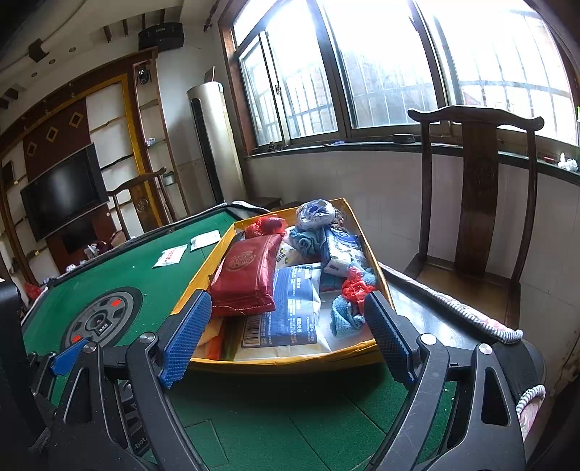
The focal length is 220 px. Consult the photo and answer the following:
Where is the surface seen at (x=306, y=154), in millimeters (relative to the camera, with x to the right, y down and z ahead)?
(124, -517, 1333)

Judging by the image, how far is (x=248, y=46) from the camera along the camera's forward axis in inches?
58.03

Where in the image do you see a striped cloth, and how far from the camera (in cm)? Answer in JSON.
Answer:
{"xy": [464, 312], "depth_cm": 17.2}

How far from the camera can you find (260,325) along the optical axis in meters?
0.22

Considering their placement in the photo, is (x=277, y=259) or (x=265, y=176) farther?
(x=265, y=176)

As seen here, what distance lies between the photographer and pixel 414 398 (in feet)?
0.14

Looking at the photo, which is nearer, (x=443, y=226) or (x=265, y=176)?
(x=443, y=226)

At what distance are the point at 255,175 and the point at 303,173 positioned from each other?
0.82 meters

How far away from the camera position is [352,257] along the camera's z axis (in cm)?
27.7

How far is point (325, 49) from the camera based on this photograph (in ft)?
3.06

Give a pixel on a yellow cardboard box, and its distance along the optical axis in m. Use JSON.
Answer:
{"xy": [290, 362], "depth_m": 0.158}

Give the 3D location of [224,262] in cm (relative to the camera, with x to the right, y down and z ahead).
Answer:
(-8.2, 3.3, 28.6)

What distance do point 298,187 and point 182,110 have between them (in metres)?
1.58

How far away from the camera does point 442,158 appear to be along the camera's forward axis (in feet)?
1.94

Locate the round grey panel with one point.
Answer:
(102,319)

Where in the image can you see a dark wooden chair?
(479, 203)

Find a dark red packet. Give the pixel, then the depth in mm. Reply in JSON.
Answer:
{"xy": [247, 279], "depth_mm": 237}

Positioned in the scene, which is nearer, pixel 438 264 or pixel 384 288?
pixel 384 288

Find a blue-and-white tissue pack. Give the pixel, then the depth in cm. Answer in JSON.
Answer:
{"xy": [290, 312], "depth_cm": 22.1}

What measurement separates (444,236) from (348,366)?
765mm

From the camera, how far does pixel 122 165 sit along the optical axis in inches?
71.94

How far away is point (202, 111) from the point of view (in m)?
1.75

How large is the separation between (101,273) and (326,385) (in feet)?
2.32
